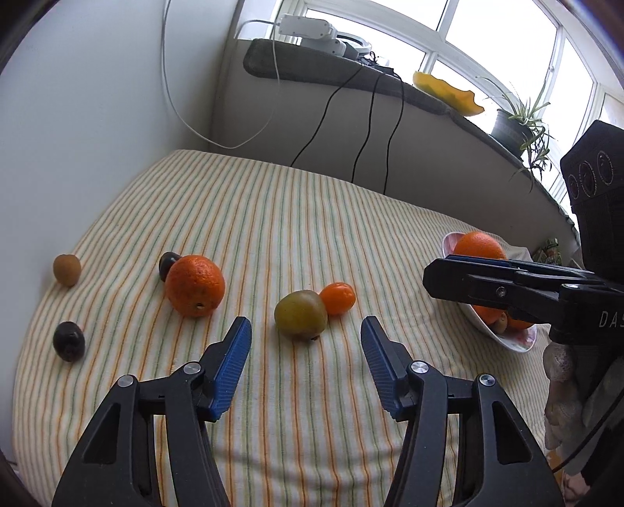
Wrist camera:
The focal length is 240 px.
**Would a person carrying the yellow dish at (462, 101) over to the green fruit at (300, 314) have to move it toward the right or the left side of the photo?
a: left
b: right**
a

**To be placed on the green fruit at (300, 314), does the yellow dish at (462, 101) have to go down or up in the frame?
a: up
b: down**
b

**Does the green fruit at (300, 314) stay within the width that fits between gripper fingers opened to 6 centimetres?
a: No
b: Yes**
b

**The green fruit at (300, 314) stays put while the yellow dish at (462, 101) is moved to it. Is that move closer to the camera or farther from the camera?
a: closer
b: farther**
a

